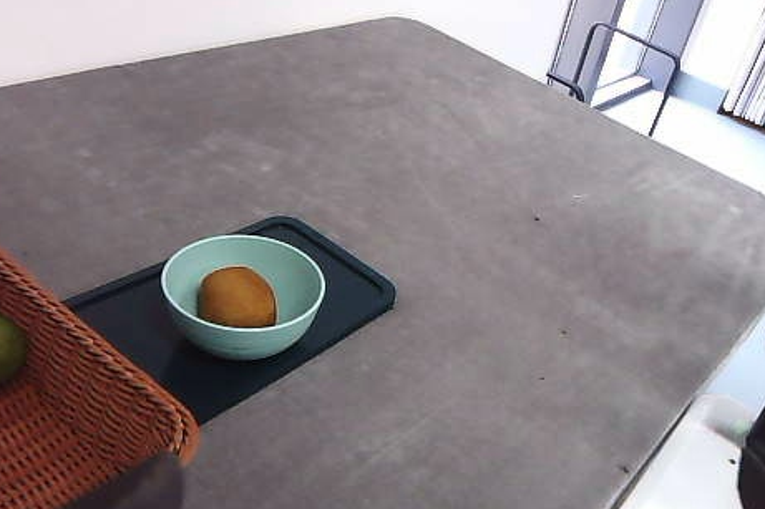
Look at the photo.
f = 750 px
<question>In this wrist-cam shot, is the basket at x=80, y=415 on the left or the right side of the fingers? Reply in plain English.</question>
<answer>That's left.</answer>
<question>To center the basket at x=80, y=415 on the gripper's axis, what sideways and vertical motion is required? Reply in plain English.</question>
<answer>Move the gripper 25.1cm left and 17.9cm down.</answer>
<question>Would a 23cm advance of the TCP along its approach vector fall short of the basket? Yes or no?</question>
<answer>Yes</answer>
